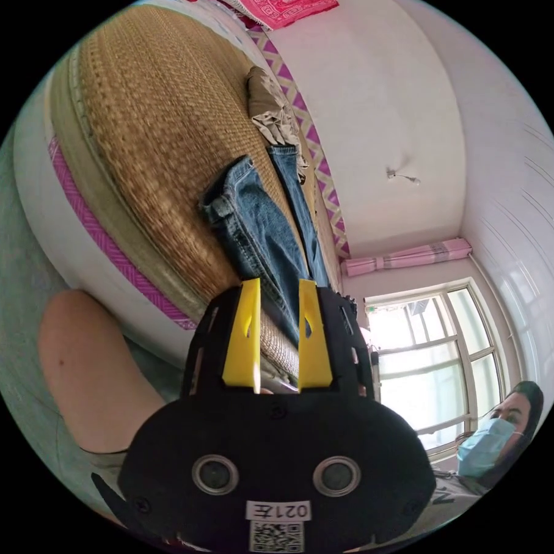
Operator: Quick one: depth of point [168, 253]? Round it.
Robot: 0.13m.
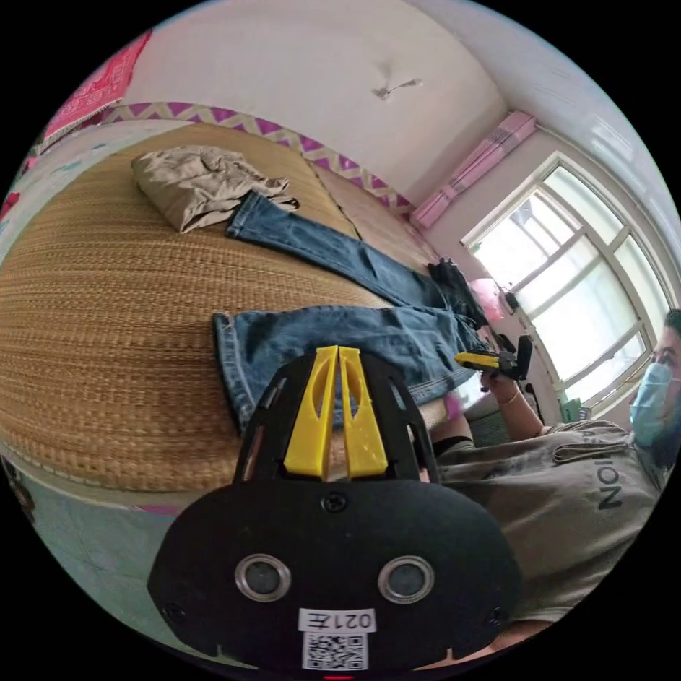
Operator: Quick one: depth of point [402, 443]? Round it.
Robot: 0.07m.
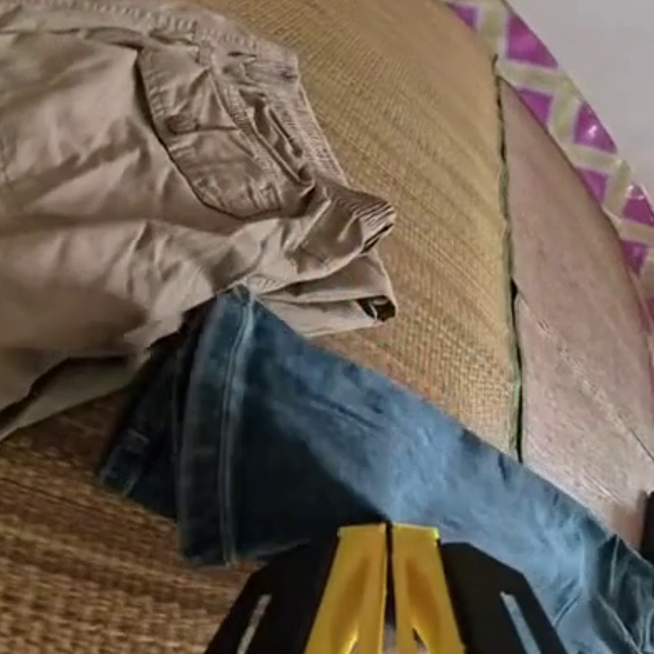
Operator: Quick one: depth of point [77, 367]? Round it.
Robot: 0.31m.
